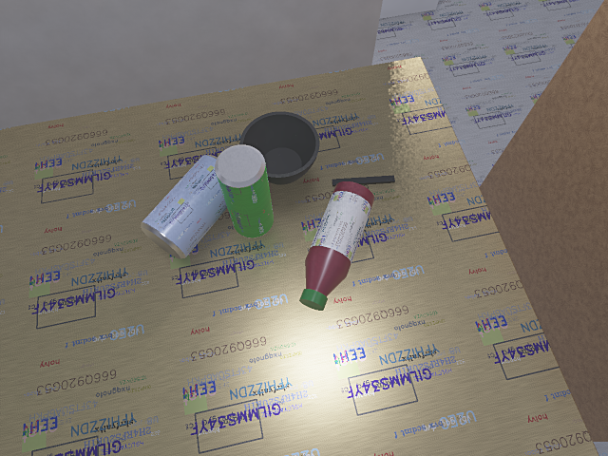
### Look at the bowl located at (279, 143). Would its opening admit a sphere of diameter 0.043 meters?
yes

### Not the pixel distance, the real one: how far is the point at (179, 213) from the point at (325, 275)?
0.183 meters

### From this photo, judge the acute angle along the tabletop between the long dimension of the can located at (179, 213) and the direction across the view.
56°

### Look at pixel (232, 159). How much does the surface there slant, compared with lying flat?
0°

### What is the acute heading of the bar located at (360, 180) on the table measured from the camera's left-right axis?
4°

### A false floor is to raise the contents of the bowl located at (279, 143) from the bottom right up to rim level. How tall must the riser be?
0.048 meters

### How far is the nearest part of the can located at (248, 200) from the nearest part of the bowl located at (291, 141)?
0.012 meters

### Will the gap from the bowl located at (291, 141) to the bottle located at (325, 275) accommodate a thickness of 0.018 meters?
yes

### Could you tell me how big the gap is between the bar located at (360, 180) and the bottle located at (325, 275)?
0.020 meters

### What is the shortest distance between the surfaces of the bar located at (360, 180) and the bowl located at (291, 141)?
0.036 meters

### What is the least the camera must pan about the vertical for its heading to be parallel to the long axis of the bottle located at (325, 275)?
22°

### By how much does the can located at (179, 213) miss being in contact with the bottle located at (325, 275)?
0.110 meters

